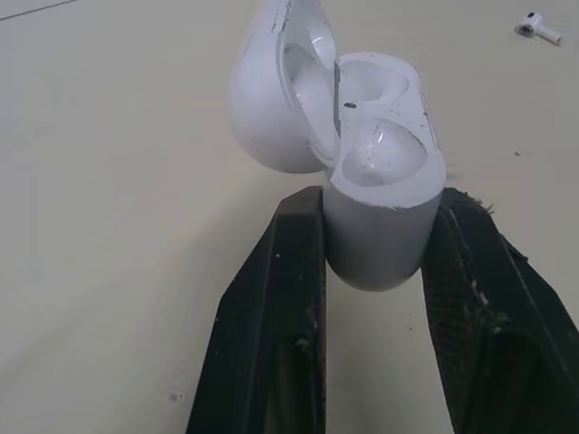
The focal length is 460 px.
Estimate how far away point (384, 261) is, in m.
0.08
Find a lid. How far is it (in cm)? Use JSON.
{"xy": [283, 91], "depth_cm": 7.2}
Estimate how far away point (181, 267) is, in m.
0.13
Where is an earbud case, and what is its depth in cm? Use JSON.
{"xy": [344, 117], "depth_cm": 8.4}
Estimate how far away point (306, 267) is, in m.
0.07
